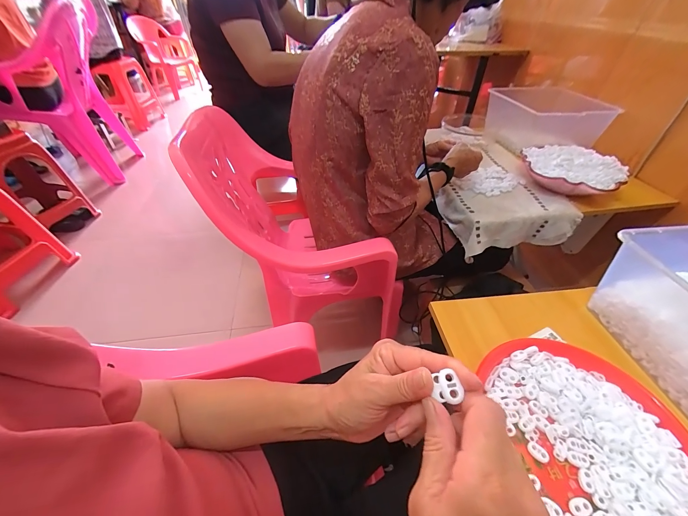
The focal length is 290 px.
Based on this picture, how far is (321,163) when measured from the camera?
1.801 ft

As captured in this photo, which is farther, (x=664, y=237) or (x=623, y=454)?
(x=664, y=237)

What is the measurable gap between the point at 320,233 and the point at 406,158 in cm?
26.6

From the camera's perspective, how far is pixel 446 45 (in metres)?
1.149

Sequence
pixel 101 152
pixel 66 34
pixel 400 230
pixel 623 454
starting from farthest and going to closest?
pixel 101 152 → pixel 66 34 → pixel 400 230 → pixel 623 454

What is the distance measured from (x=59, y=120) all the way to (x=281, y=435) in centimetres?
172.8

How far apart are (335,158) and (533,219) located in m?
0.488

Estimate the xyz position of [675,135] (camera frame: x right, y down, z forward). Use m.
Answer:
(0.808, -0.300, 0.706)

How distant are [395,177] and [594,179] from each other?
20.72 inches

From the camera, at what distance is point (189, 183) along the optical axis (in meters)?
0.486

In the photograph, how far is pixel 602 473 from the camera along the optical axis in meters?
0.315

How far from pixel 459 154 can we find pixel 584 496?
606 millimetres

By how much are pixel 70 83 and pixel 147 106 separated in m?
0.811

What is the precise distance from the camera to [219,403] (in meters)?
0.305

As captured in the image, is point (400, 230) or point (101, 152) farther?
point (101, 152)

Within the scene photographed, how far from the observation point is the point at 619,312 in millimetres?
433

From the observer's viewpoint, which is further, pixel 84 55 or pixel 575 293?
pixel 84 55

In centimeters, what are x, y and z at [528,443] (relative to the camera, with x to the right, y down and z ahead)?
(21.6, 21.8, 34.0)

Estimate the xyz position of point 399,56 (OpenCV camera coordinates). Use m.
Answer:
(0.082, -0.300, 0.431)

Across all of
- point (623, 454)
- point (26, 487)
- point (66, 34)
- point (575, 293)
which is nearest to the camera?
point (26, 487)

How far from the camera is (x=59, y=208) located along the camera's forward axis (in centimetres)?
127.2

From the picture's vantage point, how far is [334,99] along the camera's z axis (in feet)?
1.552

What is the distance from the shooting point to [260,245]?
0.558 meters
